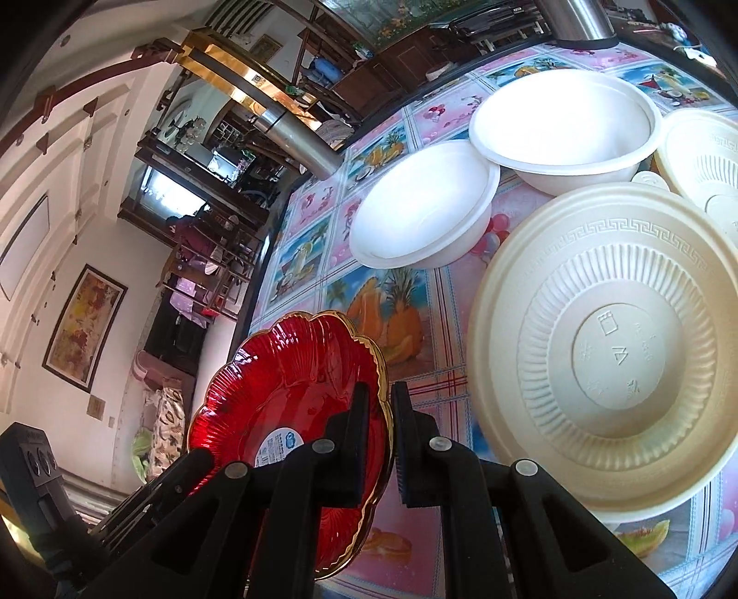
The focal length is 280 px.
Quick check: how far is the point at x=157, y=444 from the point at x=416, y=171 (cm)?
381.7 centimeters
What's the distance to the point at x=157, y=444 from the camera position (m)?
2.393 meters
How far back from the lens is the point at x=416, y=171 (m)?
0.222 meters
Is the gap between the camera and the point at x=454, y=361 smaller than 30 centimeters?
Yes
